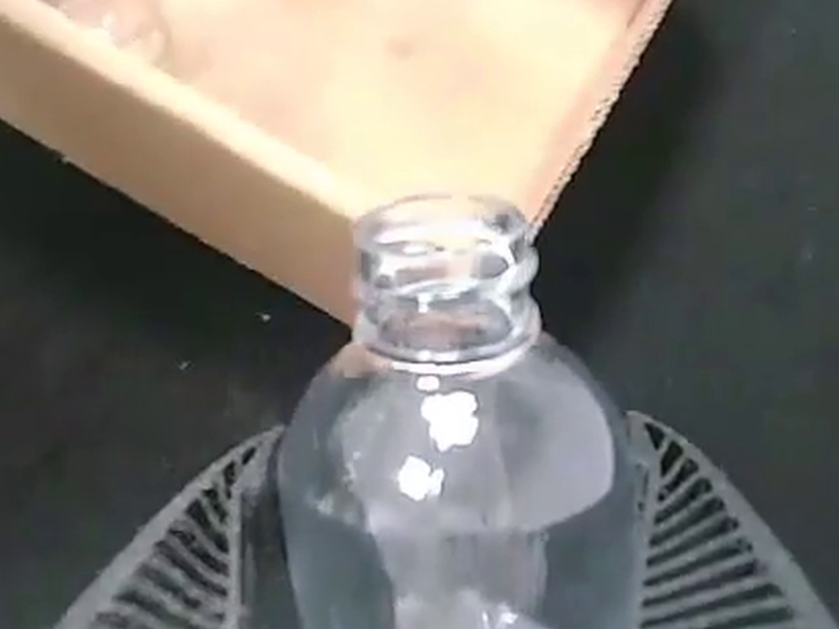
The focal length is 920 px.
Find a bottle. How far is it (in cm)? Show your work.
Pixel: (456, 468)
Edge pixels: (282, 515), (637, 515)
Size in pixels = 637 - 282 = 355 px
Real size: about 4.3 cm
Depth = focal length * real size / size in pixels = 920 * 4.3 / 355 = 11.1 cm
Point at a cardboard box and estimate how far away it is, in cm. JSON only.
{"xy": [456, 58], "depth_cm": 25.2}
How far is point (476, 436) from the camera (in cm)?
10.4
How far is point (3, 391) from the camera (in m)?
0.20
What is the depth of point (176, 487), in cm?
20.0
